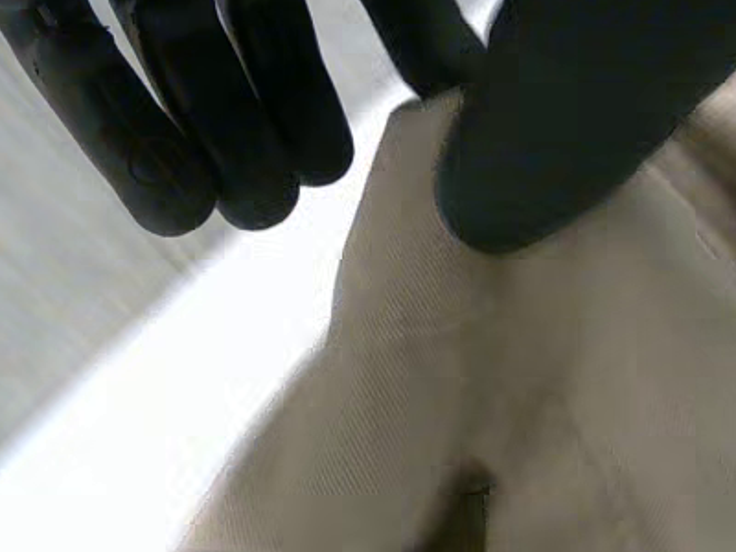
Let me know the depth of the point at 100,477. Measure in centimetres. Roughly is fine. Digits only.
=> 48
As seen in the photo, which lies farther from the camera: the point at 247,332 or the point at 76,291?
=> point at 76,291
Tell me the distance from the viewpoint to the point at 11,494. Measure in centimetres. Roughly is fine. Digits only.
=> 53
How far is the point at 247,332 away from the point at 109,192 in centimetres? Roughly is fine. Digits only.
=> 21
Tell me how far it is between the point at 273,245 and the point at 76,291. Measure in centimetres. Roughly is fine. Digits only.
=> 18
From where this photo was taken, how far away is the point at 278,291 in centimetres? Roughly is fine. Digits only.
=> 54
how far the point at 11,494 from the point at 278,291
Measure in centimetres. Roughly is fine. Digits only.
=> 24
